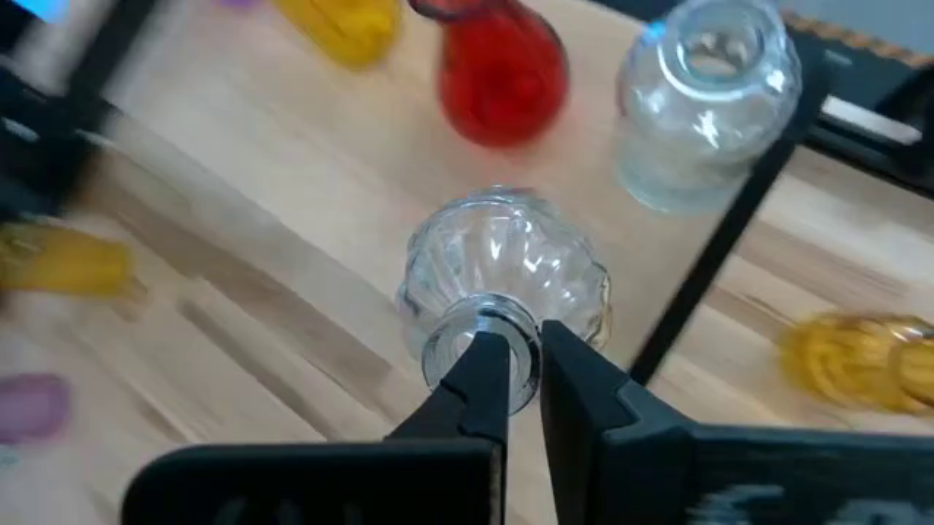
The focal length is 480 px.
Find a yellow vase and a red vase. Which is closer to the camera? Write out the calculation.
Yellow vase: pixel (352, 26), depth ≈ 27.0 cm
Red vase: pixel (504, 59), depth ≈ 21.1 cm
Compare the depths: 21.1 < 27.0
Closer: red vase
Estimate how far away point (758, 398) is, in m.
0.341
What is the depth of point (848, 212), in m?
0.344
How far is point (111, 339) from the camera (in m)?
0.496
